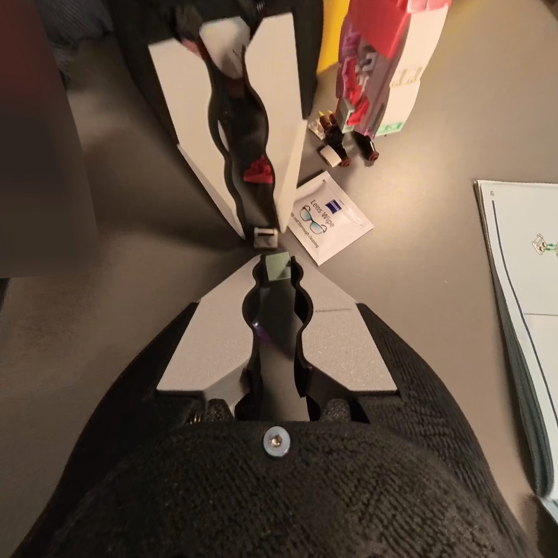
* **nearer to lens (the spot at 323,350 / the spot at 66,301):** the spot at 323,350
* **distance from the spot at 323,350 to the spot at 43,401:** 17 cm
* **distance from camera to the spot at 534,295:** 15 cm
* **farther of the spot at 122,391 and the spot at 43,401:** the spot at 43,401
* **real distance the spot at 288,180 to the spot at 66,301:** 16 cm
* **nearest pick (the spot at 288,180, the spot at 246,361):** the spot at 246,361
